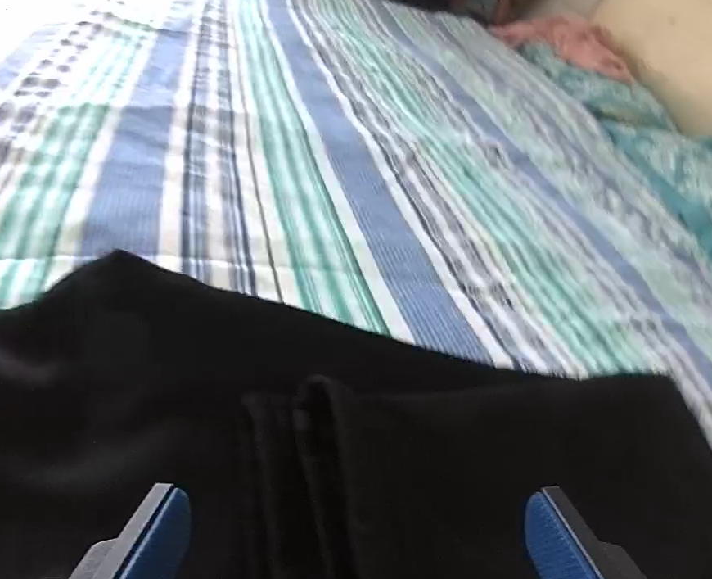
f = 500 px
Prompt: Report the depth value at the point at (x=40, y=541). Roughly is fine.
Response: Looks like 15 cm.

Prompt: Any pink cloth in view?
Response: Yes

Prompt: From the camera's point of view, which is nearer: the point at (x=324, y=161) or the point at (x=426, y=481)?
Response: Closer: the point at (x=426, y=481)

